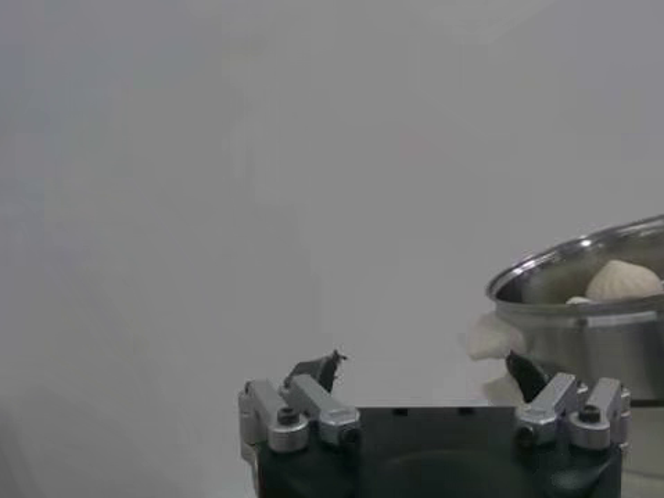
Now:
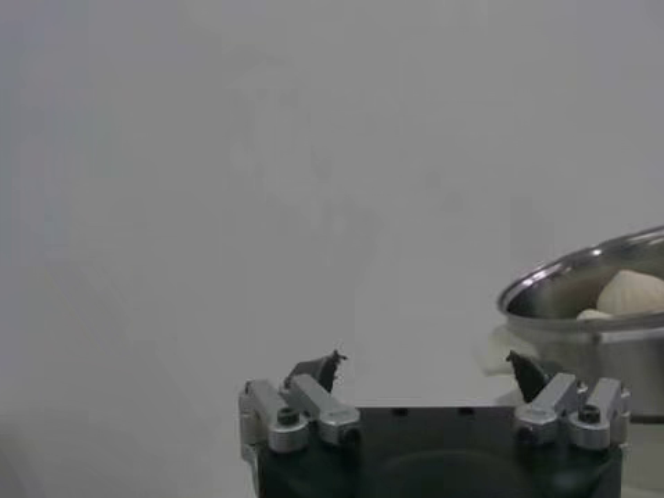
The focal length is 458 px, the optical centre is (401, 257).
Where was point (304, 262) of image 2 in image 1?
[297, 250]
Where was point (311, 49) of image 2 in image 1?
[307, 36]
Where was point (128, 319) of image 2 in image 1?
[120, 303]
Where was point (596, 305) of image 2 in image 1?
[585, 294]
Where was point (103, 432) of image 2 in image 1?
[94, 415]
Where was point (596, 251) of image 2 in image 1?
[586, 242]
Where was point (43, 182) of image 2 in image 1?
[36, 164]
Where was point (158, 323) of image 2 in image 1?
[151, 308]
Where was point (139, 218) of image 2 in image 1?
[132, 202]
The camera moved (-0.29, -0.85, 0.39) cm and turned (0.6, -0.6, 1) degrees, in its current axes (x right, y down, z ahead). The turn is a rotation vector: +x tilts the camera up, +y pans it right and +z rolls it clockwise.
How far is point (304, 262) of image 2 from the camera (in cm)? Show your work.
In image 1: (297, 250)
Lens distortion: small
Corrected for the turn = (297, 250) rotated by (-0.6, 0.6, -1) degrees = (302, 257)
Parallax in y = 257 − 262 = -5 px, too small to triangulate
Depth ≈ 65.6 cm
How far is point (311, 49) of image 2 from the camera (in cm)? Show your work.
In image 1: (307, 36)
Lens distortion: small
Corrected for the turn = (307, 36) rotated by (-0.6, 0.6, -1) degrees = (309, 44)
Parallax in y = 44 − 49 = -5 px, too small to triangulate
Depth ≈ 63.8 cm
